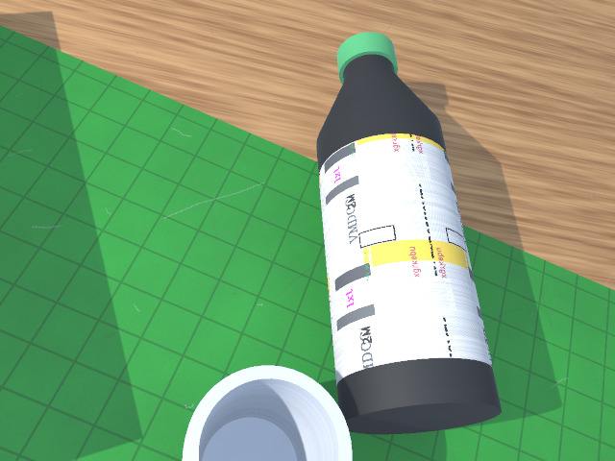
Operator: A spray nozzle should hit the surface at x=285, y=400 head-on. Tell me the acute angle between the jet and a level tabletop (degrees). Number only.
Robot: 3
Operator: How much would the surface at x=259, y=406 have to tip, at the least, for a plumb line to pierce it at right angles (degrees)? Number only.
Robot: 81
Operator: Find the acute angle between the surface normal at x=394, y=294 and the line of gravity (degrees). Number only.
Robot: 30
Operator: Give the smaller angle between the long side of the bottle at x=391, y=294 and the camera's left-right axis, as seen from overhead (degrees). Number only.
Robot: 86
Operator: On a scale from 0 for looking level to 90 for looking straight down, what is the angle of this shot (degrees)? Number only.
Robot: 58
